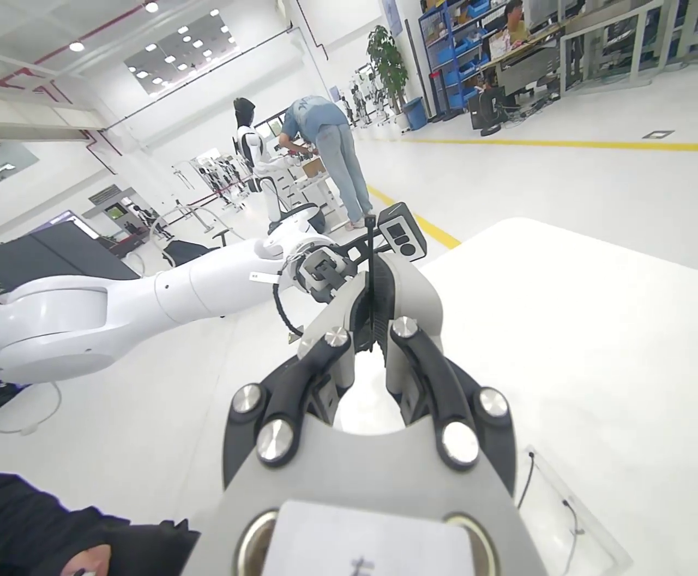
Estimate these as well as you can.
Query: Would the white printed label seen at (370, 540) be more than 0.06 ft from the camera in this shot? If something is missing from the image, reply "skip".
Result: yes
